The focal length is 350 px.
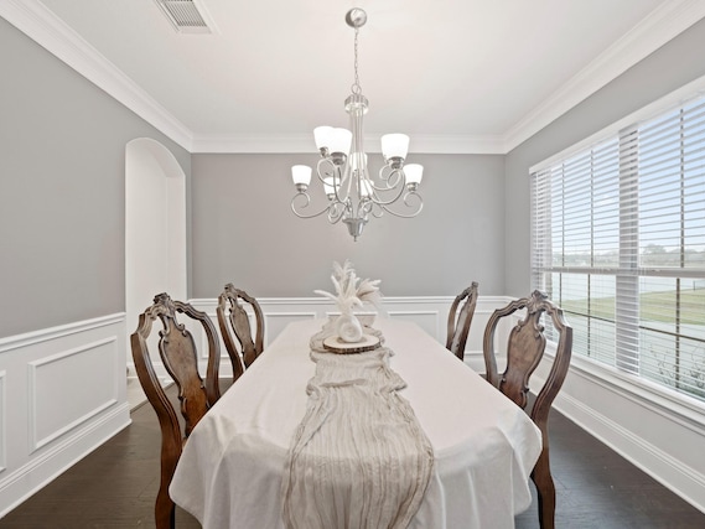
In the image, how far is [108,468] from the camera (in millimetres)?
2137

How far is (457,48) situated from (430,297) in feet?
7.85

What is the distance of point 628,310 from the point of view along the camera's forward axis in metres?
2.24

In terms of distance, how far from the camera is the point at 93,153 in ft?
7.87

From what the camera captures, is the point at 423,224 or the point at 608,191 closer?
the point at 608,191

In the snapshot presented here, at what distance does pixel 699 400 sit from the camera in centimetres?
178

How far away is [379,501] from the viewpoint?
2.94 feet

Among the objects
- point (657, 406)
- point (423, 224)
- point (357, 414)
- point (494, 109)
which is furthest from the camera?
point (423, 224)

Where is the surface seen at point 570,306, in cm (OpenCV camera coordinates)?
(179, 35, 286)

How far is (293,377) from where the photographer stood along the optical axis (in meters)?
1.58

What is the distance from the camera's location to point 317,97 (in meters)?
2.84

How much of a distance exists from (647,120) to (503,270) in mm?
2043

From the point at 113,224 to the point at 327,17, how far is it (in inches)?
80.8

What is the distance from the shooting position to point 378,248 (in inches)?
152

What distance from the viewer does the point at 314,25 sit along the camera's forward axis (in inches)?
77.8

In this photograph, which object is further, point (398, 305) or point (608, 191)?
point (398, 305)

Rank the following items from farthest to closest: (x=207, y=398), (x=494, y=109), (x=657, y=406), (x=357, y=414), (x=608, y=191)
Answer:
(x=494, y=109) → (x=608, y=191) → (x=657, y=406) → (x=207, y=398) → (x=357, y=414)

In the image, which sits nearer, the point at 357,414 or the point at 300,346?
the point at 357,414

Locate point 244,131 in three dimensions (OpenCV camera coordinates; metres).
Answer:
(-1.11, -1.37, 3.62)

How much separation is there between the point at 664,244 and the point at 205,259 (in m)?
3.83

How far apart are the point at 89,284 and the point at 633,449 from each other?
3629mm

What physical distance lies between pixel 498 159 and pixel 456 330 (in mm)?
2368

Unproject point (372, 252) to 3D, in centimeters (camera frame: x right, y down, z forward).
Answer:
(22, -14, 385)
